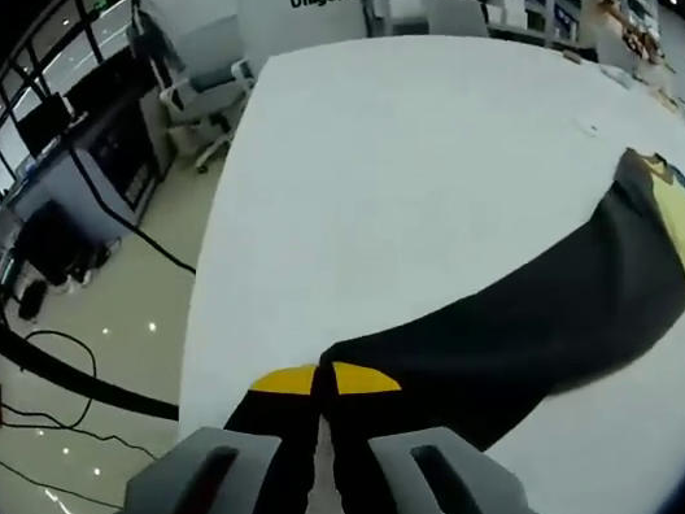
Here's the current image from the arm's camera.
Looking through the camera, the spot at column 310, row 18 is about 1571 mm away.
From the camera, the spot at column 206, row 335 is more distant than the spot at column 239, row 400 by 26 mm.
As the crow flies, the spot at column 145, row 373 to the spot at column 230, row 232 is 1187 mm.
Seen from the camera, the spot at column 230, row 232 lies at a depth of 207 mm.
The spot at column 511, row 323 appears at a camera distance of 129 mm.
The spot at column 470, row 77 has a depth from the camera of 352 mm.
